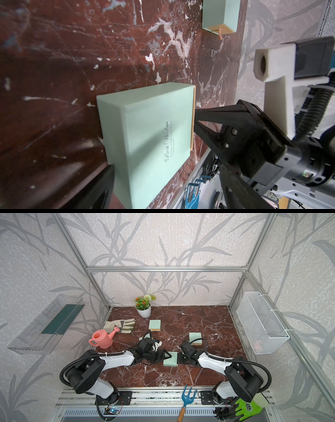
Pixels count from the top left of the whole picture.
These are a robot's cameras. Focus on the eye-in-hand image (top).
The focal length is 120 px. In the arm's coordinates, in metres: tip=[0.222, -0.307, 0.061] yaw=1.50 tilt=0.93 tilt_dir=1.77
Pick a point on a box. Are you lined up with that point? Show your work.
Box: at (154, 141)
Spot straight below the gripper: (156, 163)
Gap right in the image ~ -0.001 m
Gap up in the image ~ 0.021 m
Image right, in the arm's axes = (cos(yaw), sin(yaw)) = (cos(1.50), sin(1.50)) = (0.071, 0.997)
Image up, in the arm's axes = (-sin(yaw), cos(yaw)) = (-0.997, 0.071)
Move = gap right * image right + gap up * image up = -0.001 * (0.071, 0.997) + 0.021 * (-0.997, 0.071) = (-0.021, 0.000) m
New position = tip + move = (0.222, -0.307) + (-0.021, 0.000) = (0.201, -0.307) m
Distance to move = sqrt((-0.021)**2 + 0.000**2) = 0.021 m
Lined up (within 0.02 m)? 0.021 >= 0.02, so no
